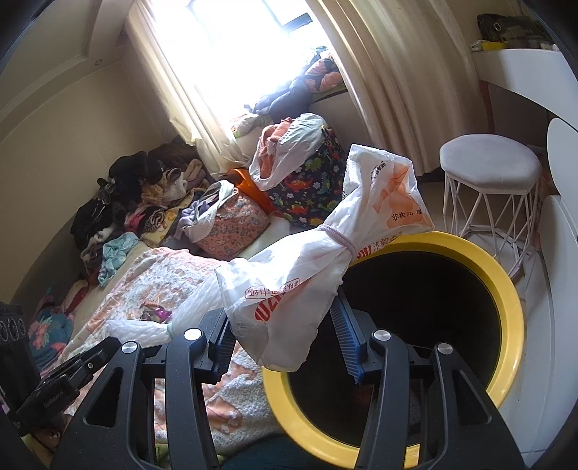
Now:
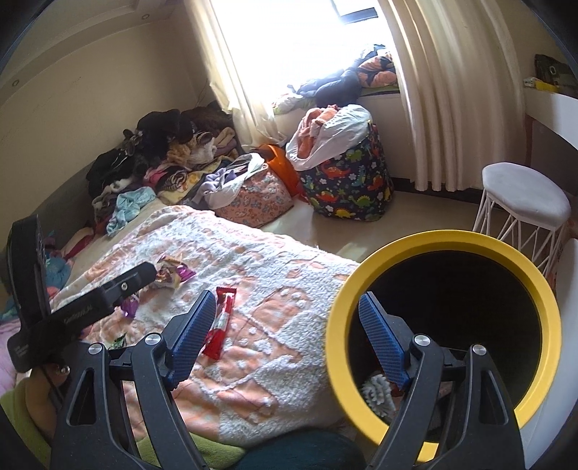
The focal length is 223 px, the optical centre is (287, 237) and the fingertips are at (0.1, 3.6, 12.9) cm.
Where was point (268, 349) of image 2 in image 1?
[229, 370]
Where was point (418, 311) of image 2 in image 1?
[385, 307]
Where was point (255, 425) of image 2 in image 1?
[227, 435]
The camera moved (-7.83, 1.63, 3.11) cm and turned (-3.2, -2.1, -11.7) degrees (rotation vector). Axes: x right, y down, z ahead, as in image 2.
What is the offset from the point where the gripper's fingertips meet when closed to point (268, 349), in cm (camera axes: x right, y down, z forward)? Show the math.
Match in image 1: (229, 370)
Lens distortion: too large to triangulate
Estimated depth: about 22.5 cm
Right of the camera: about -2.1 cm
Down from the camera: about 12.6 cm
From the fingertips = (right, down, depth) - fingertips = (-2.1, 12.6, 22.5) - (0.1, 3.6, 12.9) = (-2.2, 9.0, 9.6) cm
Between the fingers? no
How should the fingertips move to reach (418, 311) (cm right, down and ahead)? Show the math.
Match in image 1: (385, 307)
Lens distortion: too large to triangulate
Estimated depth: about 27.4 cm
Right of the camera: about 19.3 cm
Down from the camera: about 10.9 cm
From the fingertips = (right, down, depth) - fingertips = (19.3, 10.9, 27.4) - (0.1, 3.6, 12.9) = (19.2, 7.3, 14.5) cm
Between the fingers? no
